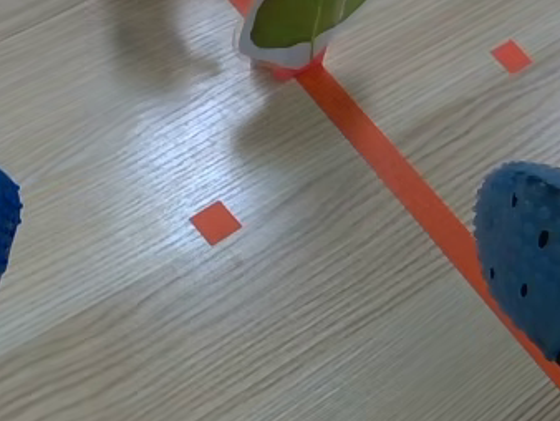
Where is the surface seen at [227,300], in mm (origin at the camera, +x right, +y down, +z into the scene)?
(-26, 44, 325)

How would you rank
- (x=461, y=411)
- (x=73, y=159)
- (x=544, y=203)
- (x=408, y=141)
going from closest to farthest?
(x=544, y=203) → (x=461, y=411) → (x=73, y=159) → (x=408, y=141)

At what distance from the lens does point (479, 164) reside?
375 mm

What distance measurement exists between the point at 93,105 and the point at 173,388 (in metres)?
0.163

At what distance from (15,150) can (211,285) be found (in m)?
0.132

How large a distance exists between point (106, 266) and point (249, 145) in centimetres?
10.2

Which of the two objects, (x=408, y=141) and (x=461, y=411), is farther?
(x=408, y=141)

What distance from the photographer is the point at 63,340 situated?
30.6cm

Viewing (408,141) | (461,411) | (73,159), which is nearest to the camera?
(461,411)

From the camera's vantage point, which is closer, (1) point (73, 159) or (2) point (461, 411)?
(2) point (461, 411)

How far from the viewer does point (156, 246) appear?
331 mm

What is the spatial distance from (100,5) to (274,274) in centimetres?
20.0

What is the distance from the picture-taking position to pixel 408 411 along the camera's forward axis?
315mm

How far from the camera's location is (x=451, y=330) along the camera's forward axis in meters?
0.334

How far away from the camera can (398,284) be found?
1.116 ft

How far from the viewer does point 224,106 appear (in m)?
0.370

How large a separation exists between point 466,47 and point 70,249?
264mm

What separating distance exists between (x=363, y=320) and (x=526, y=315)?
224 millimetres

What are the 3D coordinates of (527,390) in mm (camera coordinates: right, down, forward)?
(115, 84, 327)

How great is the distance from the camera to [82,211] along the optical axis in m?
0.333

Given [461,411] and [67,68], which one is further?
[67,68]

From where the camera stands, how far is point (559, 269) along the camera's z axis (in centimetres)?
10.0

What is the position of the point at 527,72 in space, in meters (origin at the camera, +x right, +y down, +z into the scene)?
(0.147, -0.084, 0.405)
